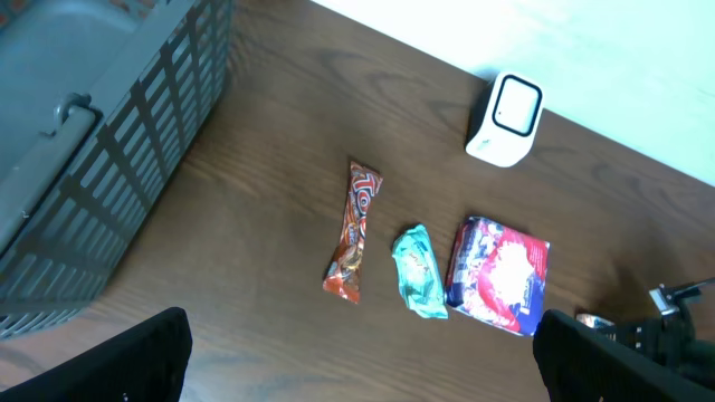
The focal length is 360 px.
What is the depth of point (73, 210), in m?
0.221
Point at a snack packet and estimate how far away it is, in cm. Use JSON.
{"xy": [418, 273], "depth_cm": 46.4}
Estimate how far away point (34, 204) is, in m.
0.167
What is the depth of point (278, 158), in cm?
48.9
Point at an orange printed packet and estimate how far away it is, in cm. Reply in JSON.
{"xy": [341, 284], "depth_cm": 44.3}
